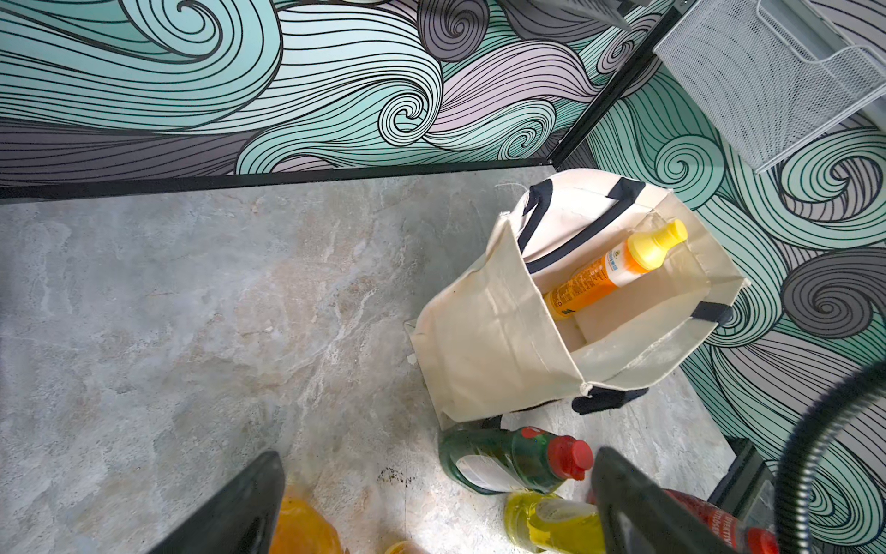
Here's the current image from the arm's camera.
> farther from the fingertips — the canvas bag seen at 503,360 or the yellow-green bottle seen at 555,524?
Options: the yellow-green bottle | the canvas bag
the yellow-green bottle
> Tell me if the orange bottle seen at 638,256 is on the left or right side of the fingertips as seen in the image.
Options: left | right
right
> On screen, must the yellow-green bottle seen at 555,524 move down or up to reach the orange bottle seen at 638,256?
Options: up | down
up
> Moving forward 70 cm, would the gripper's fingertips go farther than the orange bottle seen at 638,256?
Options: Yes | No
Yes
